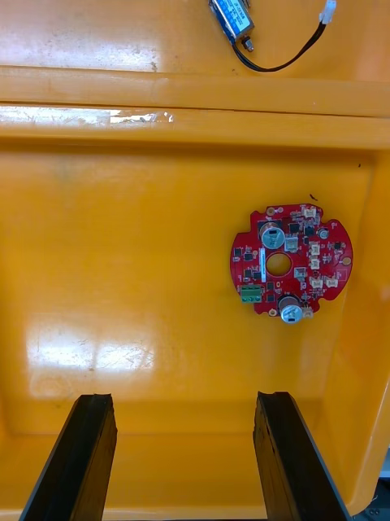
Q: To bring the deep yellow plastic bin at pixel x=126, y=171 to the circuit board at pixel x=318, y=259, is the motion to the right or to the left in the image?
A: right
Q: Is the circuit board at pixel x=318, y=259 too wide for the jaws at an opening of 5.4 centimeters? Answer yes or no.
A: yes
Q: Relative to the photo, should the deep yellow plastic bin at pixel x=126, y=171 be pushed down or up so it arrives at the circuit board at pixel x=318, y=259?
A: down
